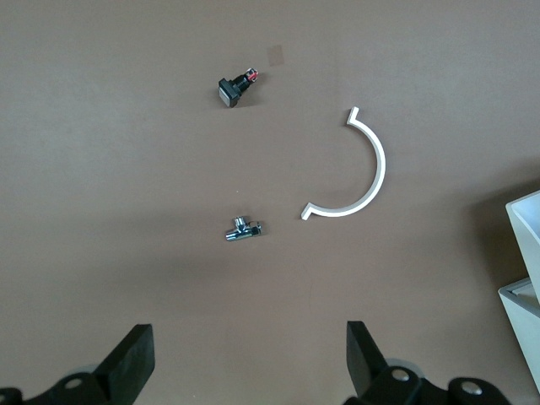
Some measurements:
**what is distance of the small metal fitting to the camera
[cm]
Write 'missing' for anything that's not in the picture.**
54.4

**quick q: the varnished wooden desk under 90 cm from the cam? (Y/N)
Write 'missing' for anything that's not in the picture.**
missing

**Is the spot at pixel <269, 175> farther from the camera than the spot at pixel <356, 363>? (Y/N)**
Y.

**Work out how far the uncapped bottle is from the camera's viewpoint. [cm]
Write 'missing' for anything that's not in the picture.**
missing

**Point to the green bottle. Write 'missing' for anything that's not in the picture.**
missing

